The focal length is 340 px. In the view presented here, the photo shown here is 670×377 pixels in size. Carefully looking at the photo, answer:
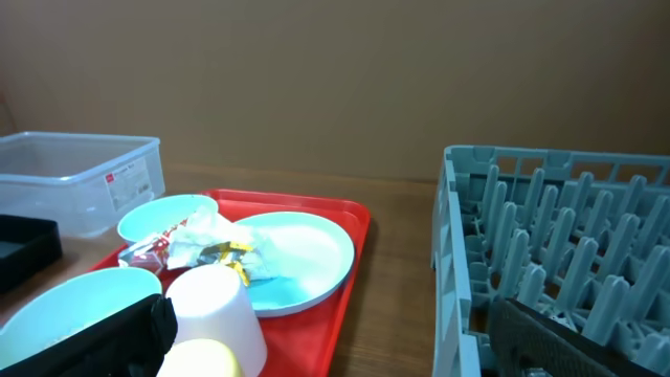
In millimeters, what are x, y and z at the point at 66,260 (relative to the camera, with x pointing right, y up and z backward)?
(-342, -94, -434)

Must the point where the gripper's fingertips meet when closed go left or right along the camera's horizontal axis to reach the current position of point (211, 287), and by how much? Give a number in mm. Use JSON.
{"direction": "left", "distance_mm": 90}

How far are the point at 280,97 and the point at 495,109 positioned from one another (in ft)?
1.189

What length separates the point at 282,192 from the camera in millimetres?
597

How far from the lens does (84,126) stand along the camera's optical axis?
30.34 inches

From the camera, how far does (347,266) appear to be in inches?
15.08

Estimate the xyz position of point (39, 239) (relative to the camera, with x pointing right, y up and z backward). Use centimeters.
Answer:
(-35.5, -6.3, -40.8)

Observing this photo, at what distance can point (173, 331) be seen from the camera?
3.77 inches

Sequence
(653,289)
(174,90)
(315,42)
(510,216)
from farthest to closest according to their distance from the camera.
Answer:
(174,90), (315,42), (510,216), (653,289)

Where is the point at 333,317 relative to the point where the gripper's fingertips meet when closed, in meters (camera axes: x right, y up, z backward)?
(0.002, -0.093, -0.237)

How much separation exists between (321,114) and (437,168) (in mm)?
224

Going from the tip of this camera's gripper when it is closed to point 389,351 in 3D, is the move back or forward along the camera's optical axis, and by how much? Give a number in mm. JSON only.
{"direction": "forward", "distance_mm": 206}

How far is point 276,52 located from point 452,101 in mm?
304

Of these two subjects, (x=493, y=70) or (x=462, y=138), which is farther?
(x=462, y=138)

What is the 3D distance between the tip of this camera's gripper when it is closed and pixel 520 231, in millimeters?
262

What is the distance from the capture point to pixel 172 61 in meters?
0.639

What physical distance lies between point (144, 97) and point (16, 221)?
33.3cm

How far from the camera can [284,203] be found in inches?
21.36

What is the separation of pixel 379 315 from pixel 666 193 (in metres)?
0.354

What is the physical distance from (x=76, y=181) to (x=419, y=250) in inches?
17.63

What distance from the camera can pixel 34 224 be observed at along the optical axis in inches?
17.47

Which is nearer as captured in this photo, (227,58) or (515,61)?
(515,61)

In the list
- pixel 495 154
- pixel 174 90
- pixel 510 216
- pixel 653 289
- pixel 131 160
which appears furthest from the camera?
pixel 174 90

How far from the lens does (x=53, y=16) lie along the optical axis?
66.3cm

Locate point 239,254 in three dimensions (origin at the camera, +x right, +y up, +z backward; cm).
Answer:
(-9.3, -6.8, -34.0)

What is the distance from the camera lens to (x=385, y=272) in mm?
397

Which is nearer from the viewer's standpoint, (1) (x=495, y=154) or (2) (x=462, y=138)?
(1) (x=495, y=154)
